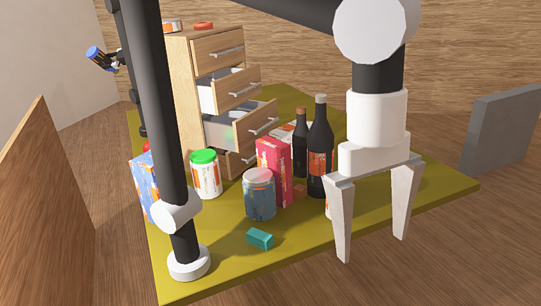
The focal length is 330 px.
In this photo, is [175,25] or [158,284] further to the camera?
[175,25]

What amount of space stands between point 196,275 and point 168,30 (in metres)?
0.687

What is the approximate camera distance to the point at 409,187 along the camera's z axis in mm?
424

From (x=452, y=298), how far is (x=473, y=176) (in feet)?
3.630

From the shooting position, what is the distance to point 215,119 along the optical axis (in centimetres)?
114.9

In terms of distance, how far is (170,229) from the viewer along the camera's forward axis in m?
0.656

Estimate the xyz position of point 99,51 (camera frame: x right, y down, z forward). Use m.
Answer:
(-0.781, -0.466, 1.511)

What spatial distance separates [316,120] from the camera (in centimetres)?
87.9

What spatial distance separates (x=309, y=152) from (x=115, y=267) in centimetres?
134.2

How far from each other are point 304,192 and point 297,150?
0.140 metres

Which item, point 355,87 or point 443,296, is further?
point 443,296

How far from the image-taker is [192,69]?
0.937m

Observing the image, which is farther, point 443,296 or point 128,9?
point 443,296

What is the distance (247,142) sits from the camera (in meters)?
1.018

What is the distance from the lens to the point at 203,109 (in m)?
0.995

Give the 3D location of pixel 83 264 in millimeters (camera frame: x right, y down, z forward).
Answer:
(-868, 519, 1530)

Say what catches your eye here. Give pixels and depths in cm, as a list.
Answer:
- jar (259, 194): 83.9 cm
- block (259, 238): 78.7 cm
- bottle (319, 149): 88.8 cm
- can (171, 25): 96.6 cm

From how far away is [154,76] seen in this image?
52.1cm
